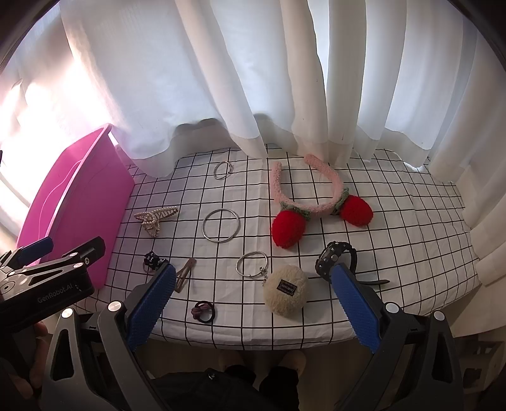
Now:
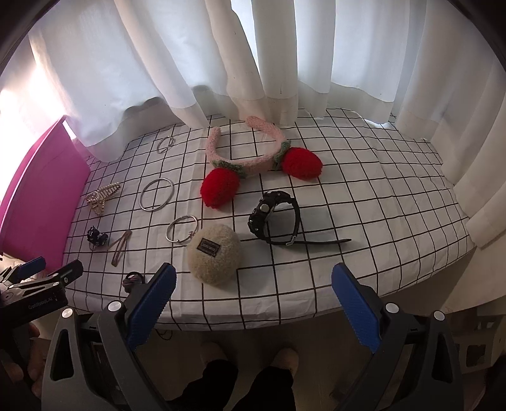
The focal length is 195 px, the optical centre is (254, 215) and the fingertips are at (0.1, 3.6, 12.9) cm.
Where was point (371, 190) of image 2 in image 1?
[406, 236]
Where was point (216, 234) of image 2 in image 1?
[293, 276]
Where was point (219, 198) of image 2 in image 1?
[290, 241]
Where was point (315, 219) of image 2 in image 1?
[363, 262]
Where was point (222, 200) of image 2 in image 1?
[292, 243]
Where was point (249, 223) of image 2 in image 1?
[318, 267]
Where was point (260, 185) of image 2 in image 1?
[321, 228]
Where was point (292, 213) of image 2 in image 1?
[347, 257]
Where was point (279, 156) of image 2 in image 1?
[340, 204]
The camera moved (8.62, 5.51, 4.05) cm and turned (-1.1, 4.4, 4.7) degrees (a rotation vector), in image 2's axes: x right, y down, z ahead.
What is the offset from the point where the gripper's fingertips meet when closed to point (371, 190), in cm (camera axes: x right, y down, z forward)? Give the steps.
Same point in image 1: (406, 236)
Lens distortion: too large to triangulate
Depth: about 28.6 cm
Right of the camera: about 19.8 cm
Down from the camera: about -4.3 cm
Offset = (right, down, depth) - fingertips = (19.8, -4.3, 28.6) - (0.1, 3.6, 12.9) = (19.7, -7.9, 15.7) cm
Between the fingers? no
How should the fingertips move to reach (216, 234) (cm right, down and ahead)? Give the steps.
Same point in image 1: (293, 276)
Lens distortion: small
Without the rotation = (293, 276) rotated by (1.1, -4.4, -4.7) degrees = (282, 268)
Disparity in x = 282 - 216 = 66 px
Pixels from centre = 282 - 254 = 28 px
Depth = (focal length * move right - pixels from centre * move ahead) / disparity = (195 * 8.62 - 28 * 4.05) / 66 = (1680.9 - 113.4) / 66 = 1567.5 / 66 = 23.8 cm
Right of the camera: about -4.8 cm
Down from the camera: about 2.4 cm
Offset = (right, down, depth) - fingertips = (-4.8, 2.4, 23.8) - (0.1, 3.6, 12.9) = (-4.9, -1.2, 10.9) cm
Between the fingers? no
